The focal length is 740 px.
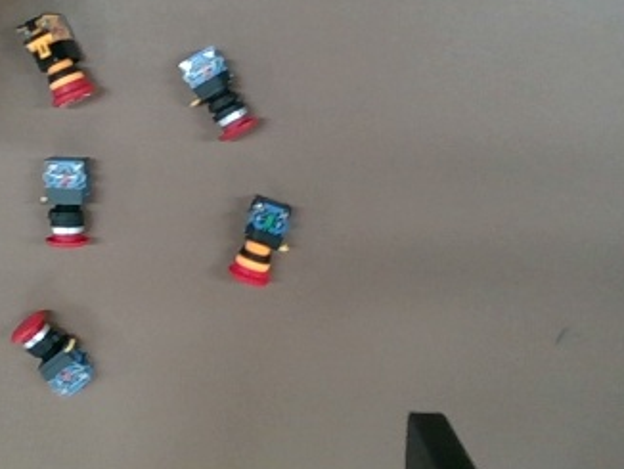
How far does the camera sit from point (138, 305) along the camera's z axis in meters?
0.688

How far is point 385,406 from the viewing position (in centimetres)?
74.2

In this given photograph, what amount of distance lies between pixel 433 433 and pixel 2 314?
24.31 inches

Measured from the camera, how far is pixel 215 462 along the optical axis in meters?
0.737

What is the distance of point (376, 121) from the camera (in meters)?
0.670

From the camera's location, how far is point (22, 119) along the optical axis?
632 millimetres

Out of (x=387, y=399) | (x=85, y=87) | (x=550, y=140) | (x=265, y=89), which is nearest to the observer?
(x=85, y=87)

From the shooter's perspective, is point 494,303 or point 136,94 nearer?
point 136,94

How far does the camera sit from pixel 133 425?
71.8 centimetres

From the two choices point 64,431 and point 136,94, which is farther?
point 64,431

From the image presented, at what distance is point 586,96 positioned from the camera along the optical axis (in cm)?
68.6

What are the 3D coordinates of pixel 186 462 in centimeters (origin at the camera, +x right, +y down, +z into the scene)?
(-12.4, 22.1, 73.4)

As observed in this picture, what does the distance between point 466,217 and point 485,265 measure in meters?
0.050

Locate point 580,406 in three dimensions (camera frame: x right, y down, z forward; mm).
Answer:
(258, 165, 765)

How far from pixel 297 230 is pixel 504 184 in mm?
194

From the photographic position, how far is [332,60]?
0.651 meters

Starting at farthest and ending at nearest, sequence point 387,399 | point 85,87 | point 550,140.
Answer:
point 387,399 > point 550,140 > point 85,87

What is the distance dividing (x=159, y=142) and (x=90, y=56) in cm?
9.7

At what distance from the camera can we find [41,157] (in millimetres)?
642

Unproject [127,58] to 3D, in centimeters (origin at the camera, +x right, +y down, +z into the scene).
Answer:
(-16.2, -15.5, 62.9)

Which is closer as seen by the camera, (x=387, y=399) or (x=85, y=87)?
(x=85, y=87)

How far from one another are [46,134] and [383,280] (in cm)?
33.6

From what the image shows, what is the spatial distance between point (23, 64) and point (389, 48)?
32.3 centimetres
